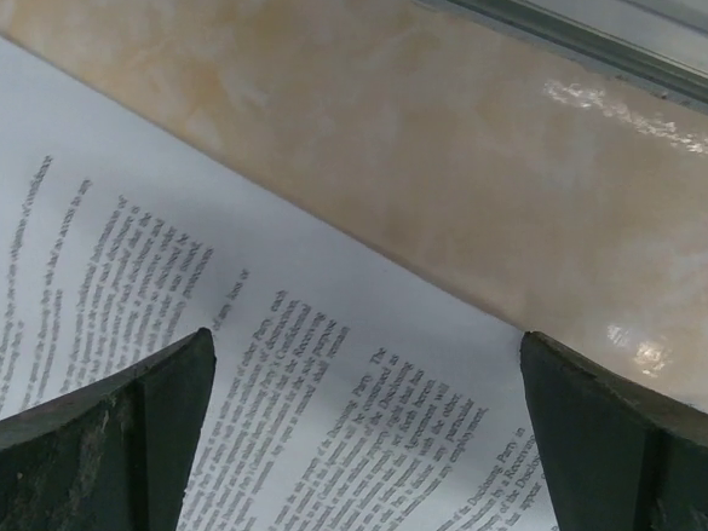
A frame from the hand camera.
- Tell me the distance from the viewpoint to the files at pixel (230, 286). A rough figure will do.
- 169 millimeters
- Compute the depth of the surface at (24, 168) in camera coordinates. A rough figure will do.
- 173 millimeters
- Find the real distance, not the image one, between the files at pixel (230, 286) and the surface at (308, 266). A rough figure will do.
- 27 millimeters
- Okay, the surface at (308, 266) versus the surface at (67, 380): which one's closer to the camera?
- the surface at (308, 266)
